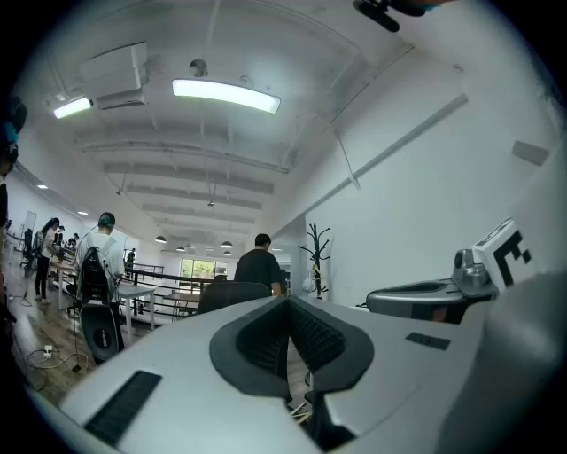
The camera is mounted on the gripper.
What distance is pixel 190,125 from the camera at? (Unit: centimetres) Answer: 175.7 centimetres
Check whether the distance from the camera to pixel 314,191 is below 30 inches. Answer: no
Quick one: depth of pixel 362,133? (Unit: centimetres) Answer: 115.2 centimetres
